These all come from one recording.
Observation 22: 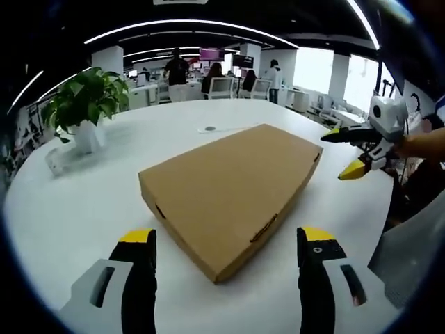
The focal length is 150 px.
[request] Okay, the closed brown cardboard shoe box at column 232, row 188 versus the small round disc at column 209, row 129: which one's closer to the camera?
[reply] The closed brown cardboard shoe box is closest.
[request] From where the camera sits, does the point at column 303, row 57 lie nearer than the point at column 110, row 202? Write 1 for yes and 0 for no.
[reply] 0
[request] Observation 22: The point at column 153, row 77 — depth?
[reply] About 4688 mm.
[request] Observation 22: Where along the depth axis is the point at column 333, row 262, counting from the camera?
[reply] I'd say 46 mm.
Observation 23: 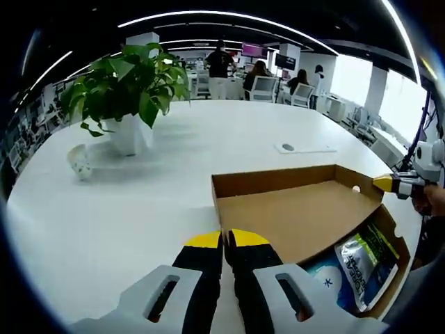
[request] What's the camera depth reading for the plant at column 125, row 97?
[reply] Depth: 231 mm.
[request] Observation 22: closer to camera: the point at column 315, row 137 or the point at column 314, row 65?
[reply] The point at column 315, row 137 is nearer.
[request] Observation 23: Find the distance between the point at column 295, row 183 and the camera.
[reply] 248 mm, roughly.
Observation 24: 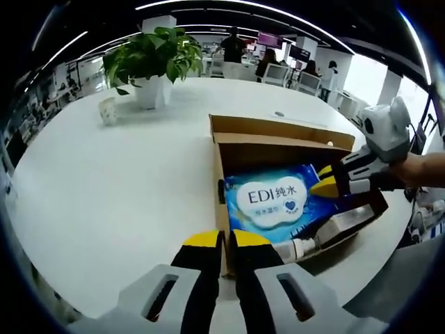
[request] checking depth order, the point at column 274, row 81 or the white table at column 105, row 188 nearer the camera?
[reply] It's the white table at column 105, row 188.
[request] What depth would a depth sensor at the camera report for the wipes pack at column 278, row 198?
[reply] Roughly 201 mm from the viewpoint.
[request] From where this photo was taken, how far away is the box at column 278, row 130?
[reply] About 357 mm from the camera.
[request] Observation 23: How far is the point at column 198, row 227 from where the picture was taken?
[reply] I'd say 222 mm.
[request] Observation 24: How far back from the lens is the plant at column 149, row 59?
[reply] The plant at column 149, row 59 sits about 296 mm away.
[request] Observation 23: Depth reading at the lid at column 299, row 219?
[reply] That's 171 mm.
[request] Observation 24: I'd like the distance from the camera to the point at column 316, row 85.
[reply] Close to 2396 mm.
